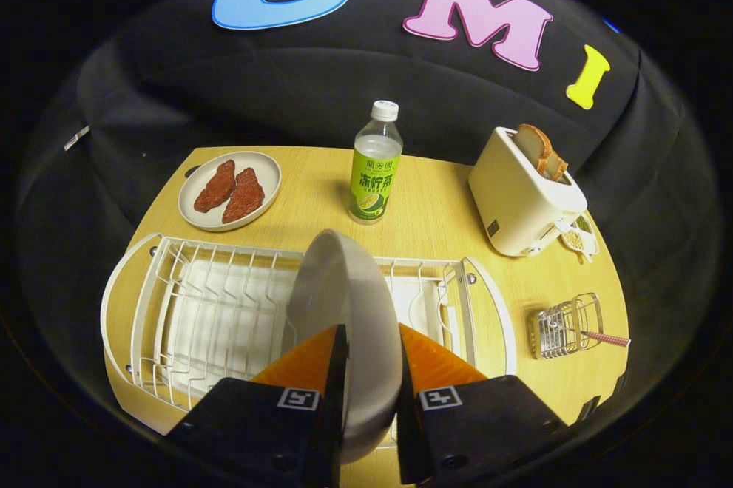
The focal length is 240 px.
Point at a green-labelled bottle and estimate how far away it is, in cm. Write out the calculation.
Pixel: (375, 166)
Opposite edges: (352, 156), (397, 167)
Size in the image = √((397 − 352)² + (167 − 156)²) = 46 px
Physical size ≈ 5.7 cm
Depth = focal length × physical size / size in the image = 240 × 5.7 / 46 = 29.7 cm
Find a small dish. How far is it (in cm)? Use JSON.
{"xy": [580, 240], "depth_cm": 38.8}
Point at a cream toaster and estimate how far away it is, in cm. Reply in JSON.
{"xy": [520, 195], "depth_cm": 30.5}
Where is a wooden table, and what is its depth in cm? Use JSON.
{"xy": [440, 222], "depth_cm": 39.4}
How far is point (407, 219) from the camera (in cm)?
39.1
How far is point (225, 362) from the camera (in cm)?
20.5
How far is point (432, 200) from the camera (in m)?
0.43
